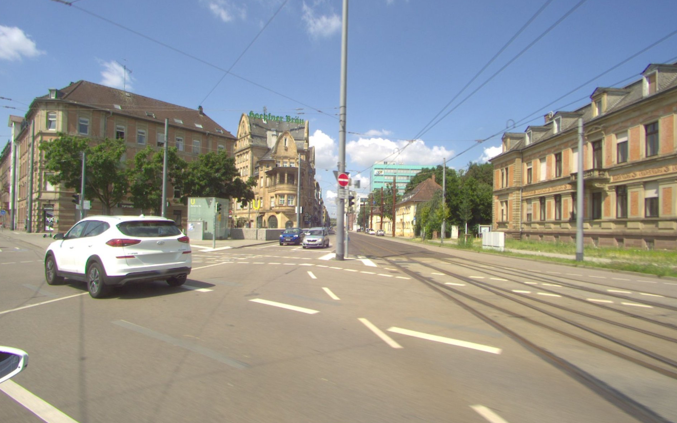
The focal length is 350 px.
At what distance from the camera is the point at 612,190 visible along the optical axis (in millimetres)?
28771

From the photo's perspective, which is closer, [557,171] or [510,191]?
[557,171]

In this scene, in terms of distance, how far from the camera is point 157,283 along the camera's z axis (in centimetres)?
837

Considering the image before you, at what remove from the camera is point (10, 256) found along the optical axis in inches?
556

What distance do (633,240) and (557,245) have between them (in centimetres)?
521

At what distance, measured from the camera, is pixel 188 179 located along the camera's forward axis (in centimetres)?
4478

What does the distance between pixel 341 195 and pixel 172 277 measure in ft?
31.7

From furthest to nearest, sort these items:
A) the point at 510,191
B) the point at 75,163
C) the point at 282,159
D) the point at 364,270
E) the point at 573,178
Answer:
the point at 282,159, the point at 510,191, the point at 75,163, the point at 573,178, the point at 364,270

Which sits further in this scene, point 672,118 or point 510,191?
point 510,191

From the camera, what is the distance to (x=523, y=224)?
41.8 metres

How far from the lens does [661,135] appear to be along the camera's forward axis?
24684 millimetres

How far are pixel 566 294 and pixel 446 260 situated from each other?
9.28m

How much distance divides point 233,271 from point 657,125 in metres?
31.1

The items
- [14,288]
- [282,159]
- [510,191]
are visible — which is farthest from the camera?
[282,159]

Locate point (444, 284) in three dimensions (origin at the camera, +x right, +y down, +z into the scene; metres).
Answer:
(3.06, 2.02, 10.07)

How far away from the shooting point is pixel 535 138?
40612 millimetres

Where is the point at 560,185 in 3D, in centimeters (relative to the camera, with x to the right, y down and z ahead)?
(2234, -245, 3525)

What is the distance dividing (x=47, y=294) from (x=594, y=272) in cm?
1799

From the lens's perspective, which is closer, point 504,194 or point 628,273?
point 628,273

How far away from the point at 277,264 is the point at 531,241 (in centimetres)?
3057

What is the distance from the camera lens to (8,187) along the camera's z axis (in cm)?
6579

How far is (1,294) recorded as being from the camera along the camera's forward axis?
6.95 meters

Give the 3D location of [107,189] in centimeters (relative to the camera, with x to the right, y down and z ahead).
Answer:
(-3017, -279, 4587)
